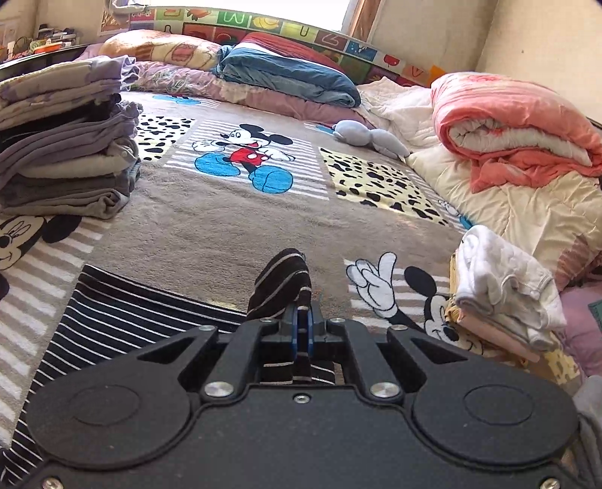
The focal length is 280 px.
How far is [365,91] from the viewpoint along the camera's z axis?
1150 mm

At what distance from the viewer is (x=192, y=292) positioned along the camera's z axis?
25.9 centimetres

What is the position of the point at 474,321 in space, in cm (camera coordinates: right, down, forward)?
(22.1, 10.3, 30.3)

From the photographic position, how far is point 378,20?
1130 millimetres

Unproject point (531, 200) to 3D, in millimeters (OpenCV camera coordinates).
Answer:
(540, -98, 494)

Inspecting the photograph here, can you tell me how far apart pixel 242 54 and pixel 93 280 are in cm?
99.5

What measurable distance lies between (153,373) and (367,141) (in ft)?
2.937

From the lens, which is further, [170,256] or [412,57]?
[412,57]

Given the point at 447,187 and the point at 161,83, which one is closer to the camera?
the point at 447,187

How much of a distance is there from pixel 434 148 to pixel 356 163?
0.318 m

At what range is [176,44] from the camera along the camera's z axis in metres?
0.868

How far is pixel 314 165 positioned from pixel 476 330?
1.498 ft

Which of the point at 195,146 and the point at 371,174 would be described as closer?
the point at 195,146

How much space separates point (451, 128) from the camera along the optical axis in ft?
2.006

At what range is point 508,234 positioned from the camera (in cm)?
50.4

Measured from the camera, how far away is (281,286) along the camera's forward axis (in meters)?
0.162

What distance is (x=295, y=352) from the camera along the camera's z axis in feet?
0.312
